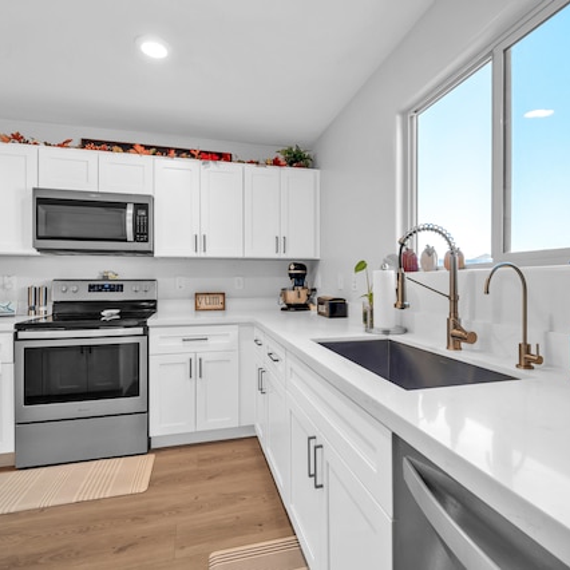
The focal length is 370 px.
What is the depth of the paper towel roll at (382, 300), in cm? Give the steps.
Endpoints: (384, 270), (384, 330)
Actual size ≈ 29.4 cm
Apparent size = 330 - 270 = 60 px
Distance = focal length × actual size / apparent size = 370 × 29.4 / 60 = 181.3 cm
